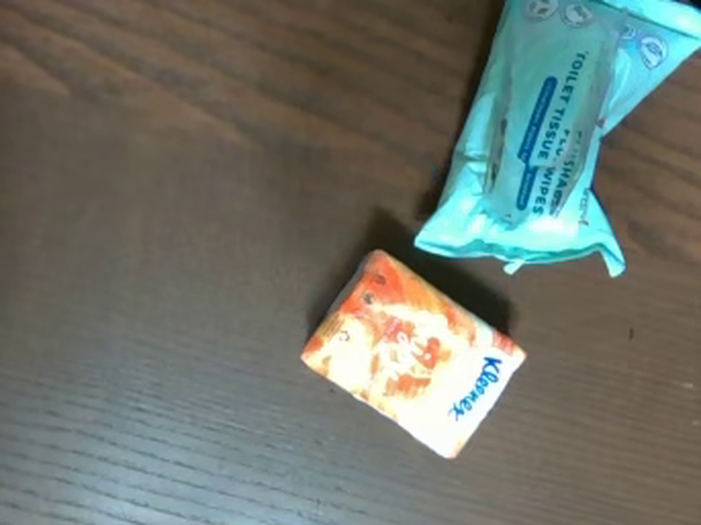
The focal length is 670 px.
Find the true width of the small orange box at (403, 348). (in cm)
5.0
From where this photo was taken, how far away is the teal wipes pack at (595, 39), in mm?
242
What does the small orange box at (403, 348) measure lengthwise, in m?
0.073
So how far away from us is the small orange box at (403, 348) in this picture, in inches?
10.1
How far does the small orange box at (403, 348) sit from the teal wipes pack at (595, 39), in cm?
13.4
